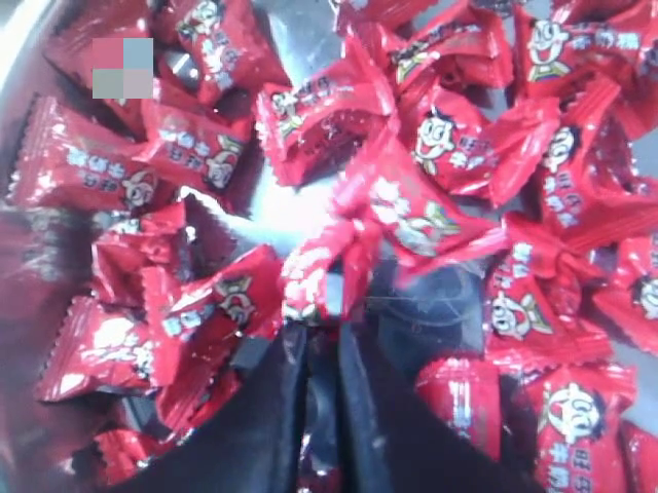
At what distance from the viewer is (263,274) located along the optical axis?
0.138 metres

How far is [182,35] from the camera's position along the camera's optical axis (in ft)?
0.486

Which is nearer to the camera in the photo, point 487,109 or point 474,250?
point 474,250

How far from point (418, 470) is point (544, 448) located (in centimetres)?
6.6

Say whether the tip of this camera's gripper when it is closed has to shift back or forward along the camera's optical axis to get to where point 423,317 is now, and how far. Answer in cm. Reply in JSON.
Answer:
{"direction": "forward", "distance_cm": 2.5}

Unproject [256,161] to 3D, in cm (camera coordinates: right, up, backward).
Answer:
(-2.2, 2.0, -15.7)

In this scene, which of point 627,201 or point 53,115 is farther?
point 53,115

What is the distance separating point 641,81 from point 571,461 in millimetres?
89

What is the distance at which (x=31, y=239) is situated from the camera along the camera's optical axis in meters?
0.144

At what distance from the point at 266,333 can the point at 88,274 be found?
0.060 metres

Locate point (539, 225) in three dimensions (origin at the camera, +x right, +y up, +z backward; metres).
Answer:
(0.054, 0.000, -0.130)

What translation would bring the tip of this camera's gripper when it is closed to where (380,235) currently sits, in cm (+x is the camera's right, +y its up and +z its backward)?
(1.4, 3.0, -0.7)

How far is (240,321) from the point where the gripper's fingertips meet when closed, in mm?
27

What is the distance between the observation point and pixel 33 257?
0.144 m

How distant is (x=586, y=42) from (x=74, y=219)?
145mm

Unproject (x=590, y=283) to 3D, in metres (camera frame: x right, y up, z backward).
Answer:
(0.062, -0.013, -0.120)

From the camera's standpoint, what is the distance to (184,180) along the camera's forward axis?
140 millimetres

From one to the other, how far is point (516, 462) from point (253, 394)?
0.080m

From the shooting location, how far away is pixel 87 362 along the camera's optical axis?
0.138 metres

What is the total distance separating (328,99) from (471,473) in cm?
10.1

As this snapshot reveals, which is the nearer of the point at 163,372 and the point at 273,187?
the point at 163,372

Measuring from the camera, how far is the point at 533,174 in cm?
13.0

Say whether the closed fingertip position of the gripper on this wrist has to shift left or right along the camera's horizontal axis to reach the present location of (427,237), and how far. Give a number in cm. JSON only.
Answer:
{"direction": "right", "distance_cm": 2.5}

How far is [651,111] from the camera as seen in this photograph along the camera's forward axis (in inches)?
5.01

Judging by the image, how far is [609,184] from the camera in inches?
4.72
